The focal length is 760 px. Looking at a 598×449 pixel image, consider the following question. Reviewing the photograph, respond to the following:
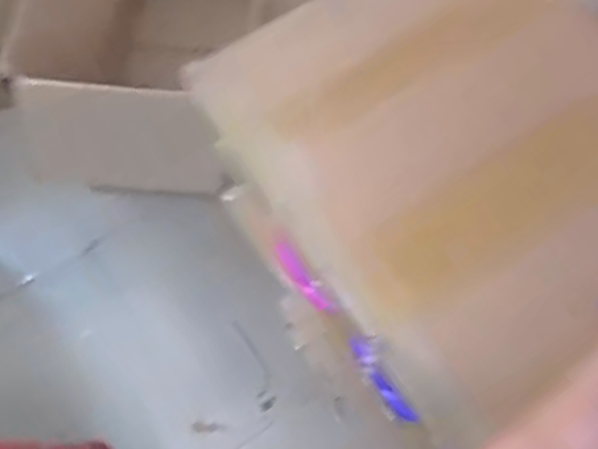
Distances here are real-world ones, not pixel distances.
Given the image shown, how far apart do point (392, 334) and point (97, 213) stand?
1.08 m

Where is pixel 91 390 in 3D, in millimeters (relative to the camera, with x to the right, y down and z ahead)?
(-363, 298, 1474)

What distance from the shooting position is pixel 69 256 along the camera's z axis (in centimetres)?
157.3

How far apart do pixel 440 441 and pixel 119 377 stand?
1012mm

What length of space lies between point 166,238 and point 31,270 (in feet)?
0.87

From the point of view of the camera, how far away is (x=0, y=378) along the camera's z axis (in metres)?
1.52

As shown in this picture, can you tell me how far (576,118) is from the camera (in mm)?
637

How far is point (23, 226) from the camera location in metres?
1.57

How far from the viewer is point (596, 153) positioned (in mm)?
609

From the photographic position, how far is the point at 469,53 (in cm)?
72.3

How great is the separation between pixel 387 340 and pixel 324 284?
0.07m

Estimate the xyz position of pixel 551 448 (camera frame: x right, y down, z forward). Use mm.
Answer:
(100, 89, 294)

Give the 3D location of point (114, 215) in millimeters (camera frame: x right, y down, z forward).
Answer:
(-346, -18, 1553)

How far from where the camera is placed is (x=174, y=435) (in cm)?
142.1

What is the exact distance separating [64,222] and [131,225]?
12.8 centimetres

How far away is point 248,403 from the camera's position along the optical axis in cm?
144.5

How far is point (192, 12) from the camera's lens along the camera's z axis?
5.596 ft
